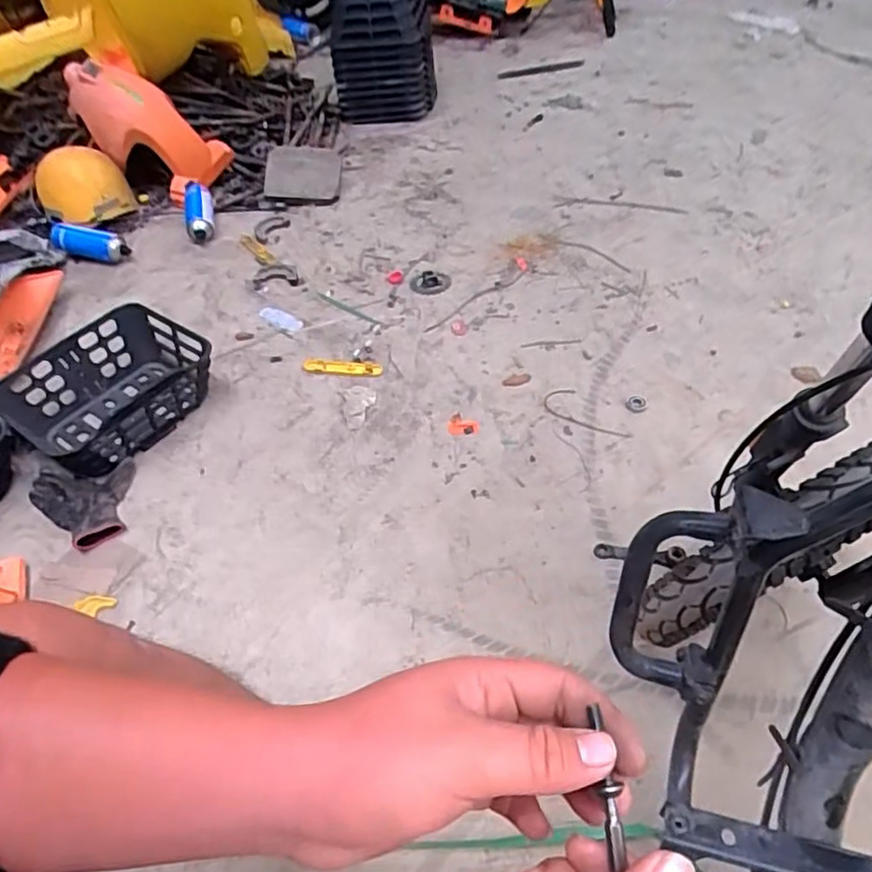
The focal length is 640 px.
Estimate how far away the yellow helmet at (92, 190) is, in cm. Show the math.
Endpoints: (35, 190), (132, 190)
Actual size ~ 22.6 cm
Apparent size = 132 - 35 = 97 px
Depth = focal length * actual size / apparent size = 640 * 22.6 / 97 = 149.1 cm
